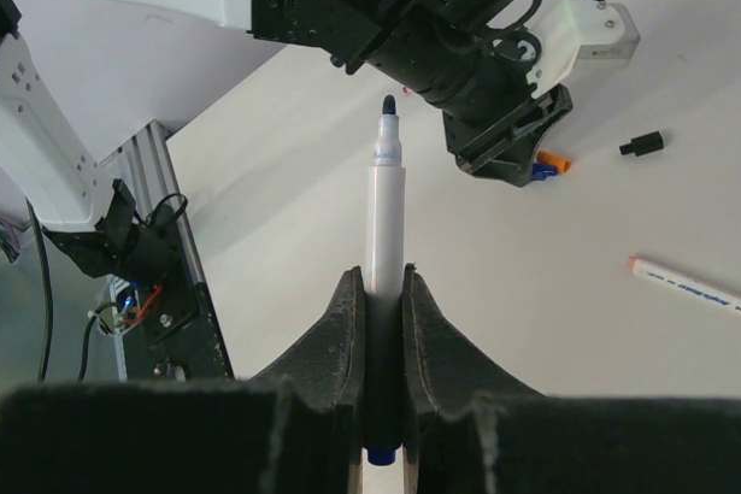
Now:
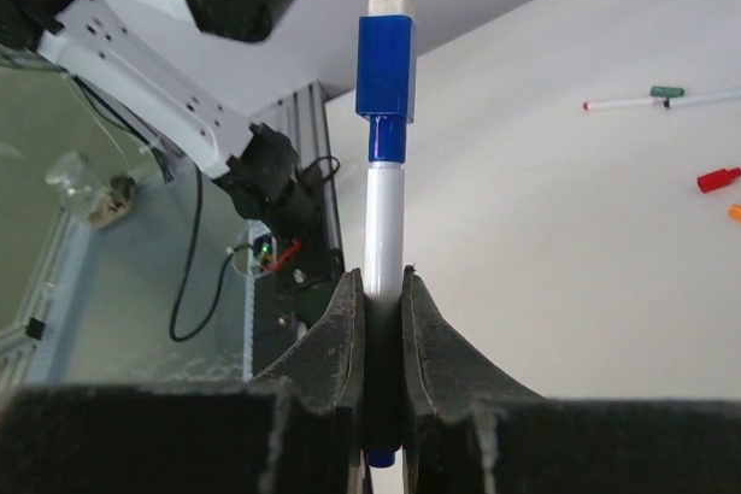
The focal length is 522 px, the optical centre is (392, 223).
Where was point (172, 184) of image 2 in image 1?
[19, 261]
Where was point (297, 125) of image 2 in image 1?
[140, 168]
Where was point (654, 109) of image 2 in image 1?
hidden
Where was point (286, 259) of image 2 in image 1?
[149, 307]
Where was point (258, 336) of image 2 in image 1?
hidden
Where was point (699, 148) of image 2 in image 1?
hidden
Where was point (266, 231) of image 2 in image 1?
[126, 284]
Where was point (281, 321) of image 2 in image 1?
[156, 370]
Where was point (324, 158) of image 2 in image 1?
[173, 195]
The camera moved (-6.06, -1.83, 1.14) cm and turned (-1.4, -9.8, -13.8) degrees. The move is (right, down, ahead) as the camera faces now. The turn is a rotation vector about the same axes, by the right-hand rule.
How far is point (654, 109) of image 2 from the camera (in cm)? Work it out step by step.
Match in image 1: hidden, so can't triangulate
Depth by eye ≈ 54.0 cm
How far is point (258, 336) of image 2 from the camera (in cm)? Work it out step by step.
Match in image 1: hidden, so can't triangulate
Depth by eye ≈ 58.5 cm
